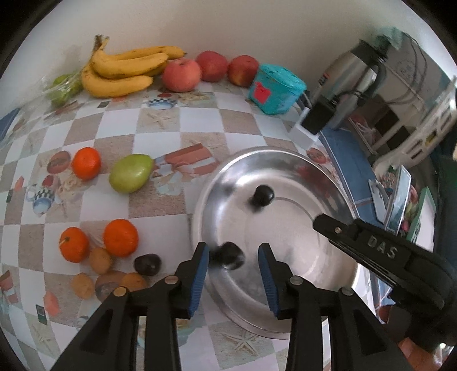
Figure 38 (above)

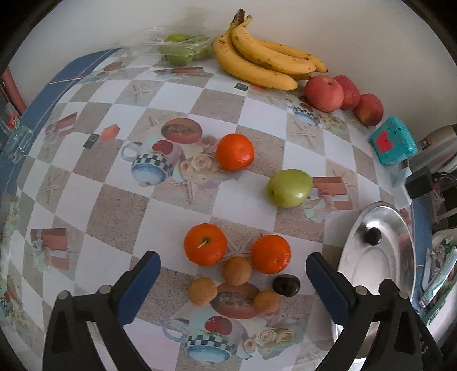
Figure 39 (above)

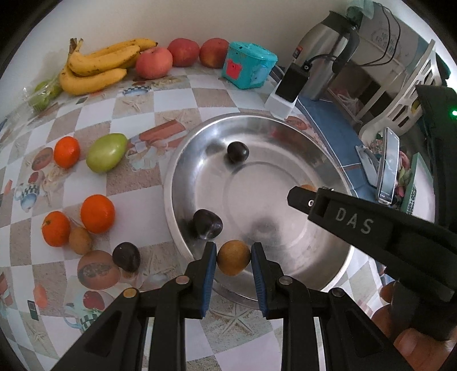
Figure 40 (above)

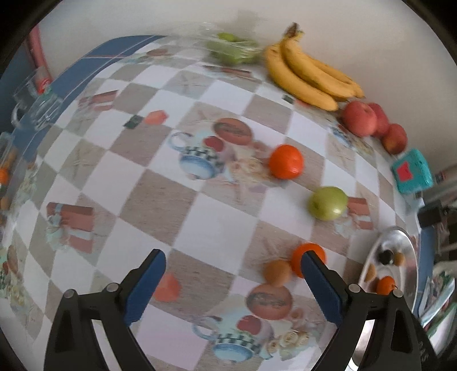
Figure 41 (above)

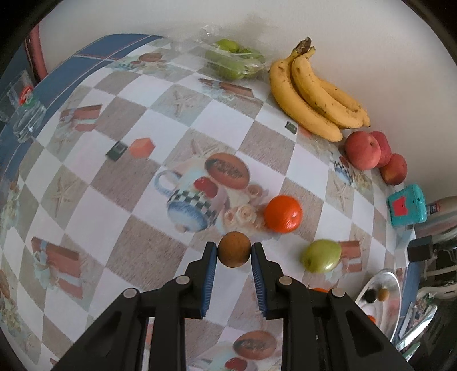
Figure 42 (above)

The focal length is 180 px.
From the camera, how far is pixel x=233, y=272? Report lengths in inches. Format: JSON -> {"value_in": 6.5}
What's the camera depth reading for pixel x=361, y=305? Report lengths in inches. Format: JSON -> {"value_in": 7.4}
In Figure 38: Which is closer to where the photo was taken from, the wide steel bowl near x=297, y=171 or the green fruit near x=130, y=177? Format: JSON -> {"value": "green fruit"}
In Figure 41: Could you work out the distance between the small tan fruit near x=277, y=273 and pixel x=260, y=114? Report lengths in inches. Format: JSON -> {"value_in": 8.1}
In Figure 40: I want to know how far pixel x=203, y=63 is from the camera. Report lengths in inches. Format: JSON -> {"value_in": 12.0}
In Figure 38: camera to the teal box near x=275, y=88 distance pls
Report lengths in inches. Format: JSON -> {"value_in": 10.2}
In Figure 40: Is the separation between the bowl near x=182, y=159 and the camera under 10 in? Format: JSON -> {"value": true}
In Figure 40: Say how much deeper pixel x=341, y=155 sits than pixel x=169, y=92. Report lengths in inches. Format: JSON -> {"value_in": 2.3}
